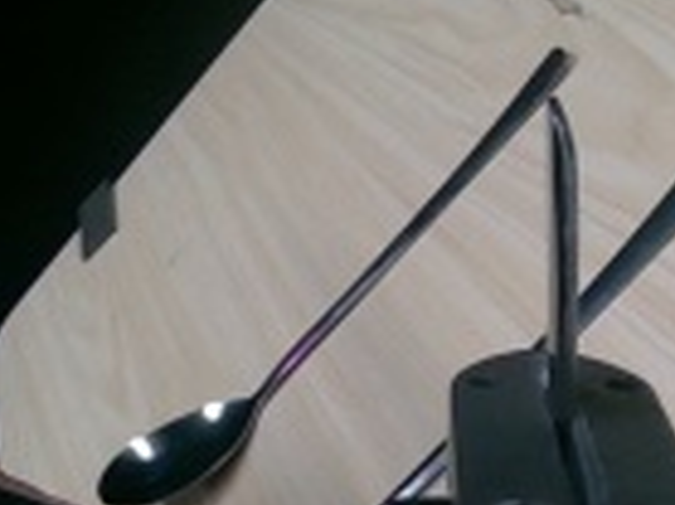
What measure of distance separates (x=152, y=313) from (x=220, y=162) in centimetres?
6.8

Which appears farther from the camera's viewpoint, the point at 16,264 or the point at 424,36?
the point at 16,264

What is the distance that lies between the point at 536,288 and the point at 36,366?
266 mm

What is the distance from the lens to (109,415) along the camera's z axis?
0.380m

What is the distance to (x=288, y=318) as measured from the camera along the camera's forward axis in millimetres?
327

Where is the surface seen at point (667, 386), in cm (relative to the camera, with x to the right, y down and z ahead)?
(6.7, 2.7, 20.9)

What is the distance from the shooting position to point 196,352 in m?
0.358

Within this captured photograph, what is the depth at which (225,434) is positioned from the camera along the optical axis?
1.016 feet

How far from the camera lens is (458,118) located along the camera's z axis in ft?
1.046

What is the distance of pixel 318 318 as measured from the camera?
315 millimetres

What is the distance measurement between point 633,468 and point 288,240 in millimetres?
272

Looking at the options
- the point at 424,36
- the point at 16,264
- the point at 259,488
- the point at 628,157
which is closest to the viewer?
the point at 628,157

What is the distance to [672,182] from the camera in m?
0.239

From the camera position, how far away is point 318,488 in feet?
0.895

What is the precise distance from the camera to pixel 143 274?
1.381 feet

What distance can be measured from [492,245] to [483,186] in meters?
0.024

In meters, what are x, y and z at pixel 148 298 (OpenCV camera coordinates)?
(-0.071, 0.018, 0.408)

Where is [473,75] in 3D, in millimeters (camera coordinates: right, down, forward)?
(42, -53, 326)

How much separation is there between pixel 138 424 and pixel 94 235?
144mm

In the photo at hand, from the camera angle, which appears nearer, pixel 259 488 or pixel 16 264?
pixel 259 488

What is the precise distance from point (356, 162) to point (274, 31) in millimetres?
130

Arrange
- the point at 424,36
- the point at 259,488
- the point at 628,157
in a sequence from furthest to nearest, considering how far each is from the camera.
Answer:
the point at 424,36 → the point at 259,488 → the point at 628,157
